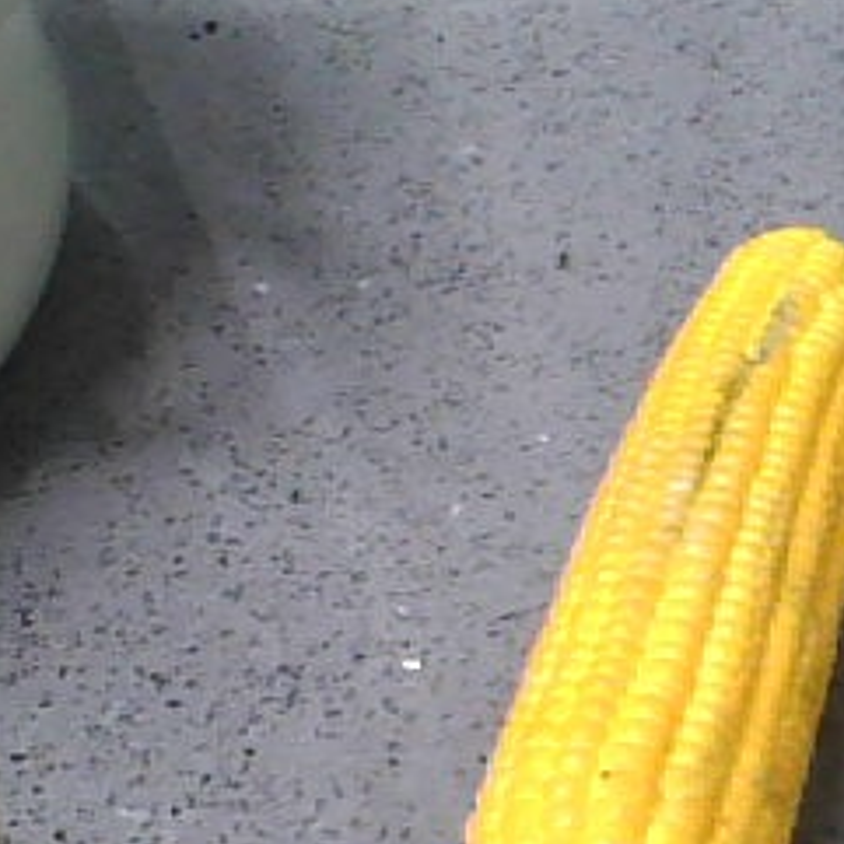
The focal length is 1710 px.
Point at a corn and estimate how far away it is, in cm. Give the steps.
Pixel: (695, 604)
Endpoints: (565, 572), (835, 670)
Size in the image = √((835 − 565)² + (670 − 572)²) = 287 px
Actual size ≈ 4.8 cm
Distance from the camera = focal length × actual size / size in the image = 1710 × 4.8 / 287 = 28.6 cm
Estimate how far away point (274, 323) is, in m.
0.405
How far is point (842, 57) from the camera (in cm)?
44.3
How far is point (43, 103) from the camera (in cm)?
38.1
